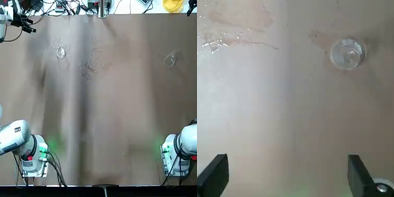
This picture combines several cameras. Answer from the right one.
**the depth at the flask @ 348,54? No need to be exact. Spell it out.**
Fifty-six centimetres.

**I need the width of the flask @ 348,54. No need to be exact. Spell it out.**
Ten centimetres.

